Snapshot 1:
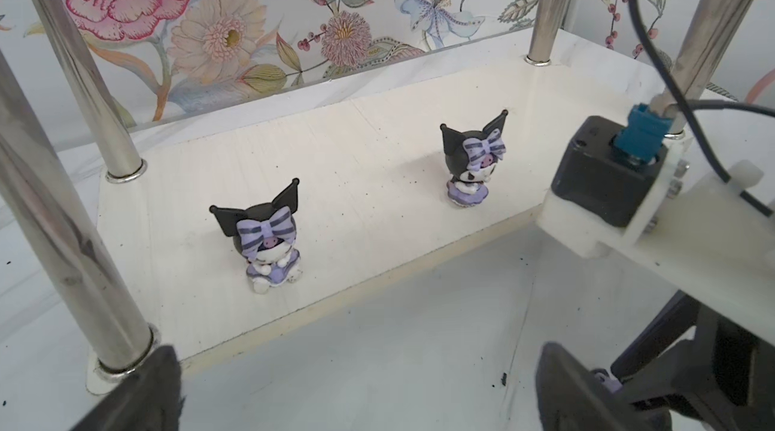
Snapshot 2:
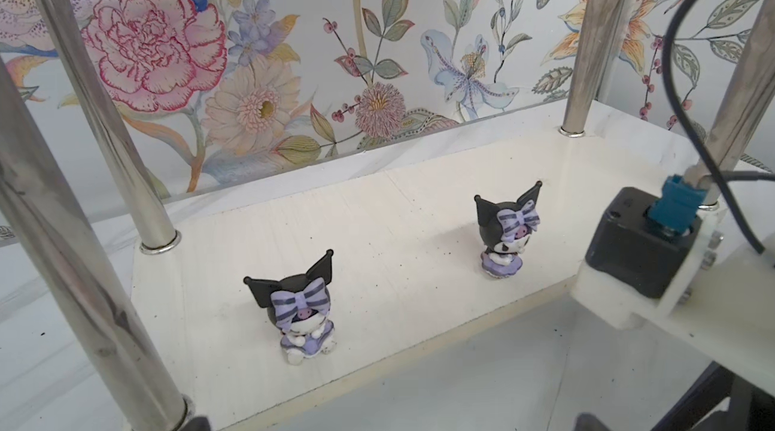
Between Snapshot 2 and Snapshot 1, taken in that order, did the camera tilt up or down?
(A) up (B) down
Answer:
B
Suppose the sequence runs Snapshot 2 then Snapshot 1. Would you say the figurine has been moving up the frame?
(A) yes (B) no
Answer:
A
